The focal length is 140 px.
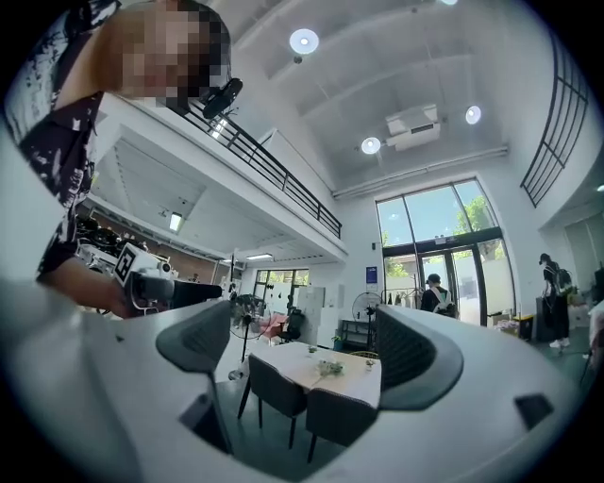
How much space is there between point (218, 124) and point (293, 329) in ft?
16.919

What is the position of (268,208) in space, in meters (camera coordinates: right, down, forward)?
(-0.491, -0.464, 2.172)

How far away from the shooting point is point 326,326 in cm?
337.2

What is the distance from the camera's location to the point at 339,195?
4.774 meters

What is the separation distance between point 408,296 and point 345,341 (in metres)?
1.864

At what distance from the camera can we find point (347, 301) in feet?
11.546

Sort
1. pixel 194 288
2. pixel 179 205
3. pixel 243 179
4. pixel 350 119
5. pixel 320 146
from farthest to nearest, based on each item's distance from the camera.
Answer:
pixel 320 146 → pixel 350 119 → pixel 179 205 → pixel 243 179 → pixel 194 288

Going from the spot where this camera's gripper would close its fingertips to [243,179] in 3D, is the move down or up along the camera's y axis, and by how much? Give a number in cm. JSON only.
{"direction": "up", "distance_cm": 88.8}

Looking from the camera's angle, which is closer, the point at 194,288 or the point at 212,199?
the point at 194,288

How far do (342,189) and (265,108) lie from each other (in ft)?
11.387

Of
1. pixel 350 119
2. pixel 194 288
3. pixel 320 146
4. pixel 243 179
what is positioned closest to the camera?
pixel 194 288

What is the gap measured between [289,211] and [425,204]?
398.6 centimetres

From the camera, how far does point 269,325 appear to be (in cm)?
381.4

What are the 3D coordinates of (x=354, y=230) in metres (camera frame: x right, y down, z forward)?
(1.674, -0.218, 4.228)

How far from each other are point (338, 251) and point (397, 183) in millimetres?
2881

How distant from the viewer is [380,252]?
3511 mm

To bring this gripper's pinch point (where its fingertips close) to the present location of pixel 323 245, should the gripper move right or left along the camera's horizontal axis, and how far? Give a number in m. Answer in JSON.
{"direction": "right", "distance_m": 0.534}

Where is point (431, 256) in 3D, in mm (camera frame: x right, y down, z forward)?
(3385, 474, 2883)

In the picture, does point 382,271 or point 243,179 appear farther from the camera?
point 382,271

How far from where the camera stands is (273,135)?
312.7 cm

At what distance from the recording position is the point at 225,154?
1618mm

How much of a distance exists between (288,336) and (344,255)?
2.807m

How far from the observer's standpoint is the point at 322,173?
4339mm

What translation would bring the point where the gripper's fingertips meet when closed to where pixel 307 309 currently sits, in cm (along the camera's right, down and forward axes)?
(22.0, 208.6, 384.7)

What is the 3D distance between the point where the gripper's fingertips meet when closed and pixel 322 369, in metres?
1.033

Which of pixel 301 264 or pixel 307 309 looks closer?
pixel 307 309

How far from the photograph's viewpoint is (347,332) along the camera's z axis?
3.168 m
